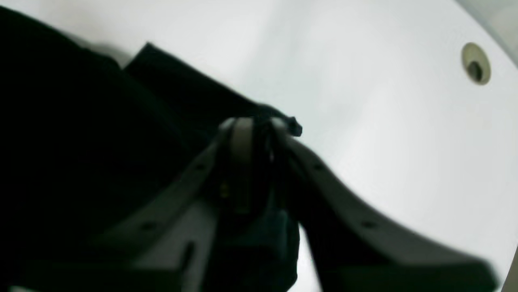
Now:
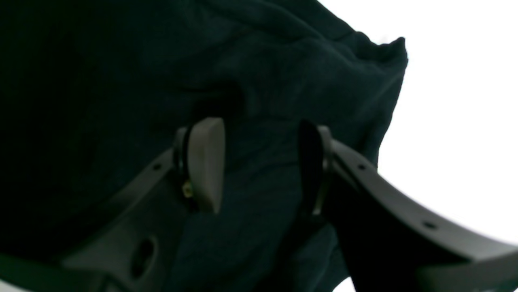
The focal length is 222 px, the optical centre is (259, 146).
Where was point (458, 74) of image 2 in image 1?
[365, 124]
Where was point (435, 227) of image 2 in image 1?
on the gripper
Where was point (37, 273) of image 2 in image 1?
on the gripper
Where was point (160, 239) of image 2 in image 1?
on the gripper
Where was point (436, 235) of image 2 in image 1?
on the gripper
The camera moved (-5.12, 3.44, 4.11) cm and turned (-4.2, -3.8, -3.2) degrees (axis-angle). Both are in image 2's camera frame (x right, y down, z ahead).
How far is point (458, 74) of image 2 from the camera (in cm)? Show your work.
In image 1: (365, 124)
Lens distortion: small
Without the rotation = (365, 124) rotated by (4.2, 3.8, 3.2) degrees = (386, 113)
Parallax in x = 386 - 458 = -72 px
Pixels from centre = 386 - 259 = 127 px
Depth = (focal length * move right - pixels from centre * move ahead) / parallax = (222 * (-5.12) - 127 * 4.11) / (-72) = (-1136.64 - 521.97) / (-72) = -1658.61 / (-72) = 23.0 cm
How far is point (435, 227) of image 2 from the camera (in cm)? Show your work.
In image 1: it moves with the camera, so can't triangulate
Depth by eye: about 5.1 cm
